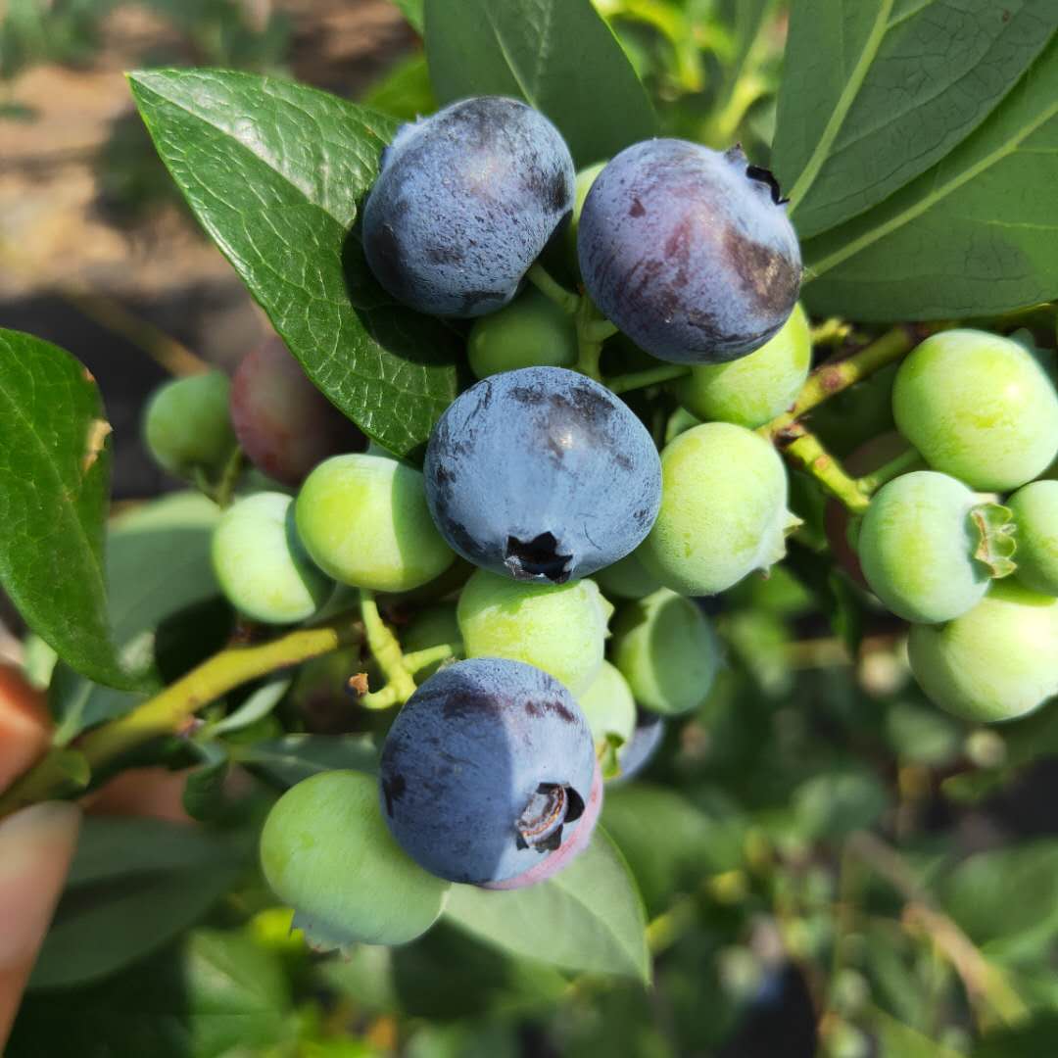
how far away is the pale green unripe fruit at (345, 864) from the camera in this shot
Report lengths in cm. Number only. 10
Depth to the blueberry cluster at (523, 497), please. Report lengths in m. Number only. 0.09
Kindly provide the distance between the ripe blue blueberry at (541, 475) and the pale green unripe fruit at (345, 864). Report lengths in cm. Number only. 3
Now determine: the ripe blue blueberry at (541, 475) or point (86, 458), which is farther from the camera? point (86, 458)
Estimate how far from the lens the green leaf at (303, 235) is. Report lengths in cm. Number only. 10
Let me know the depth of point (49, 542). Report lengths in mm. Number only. 105
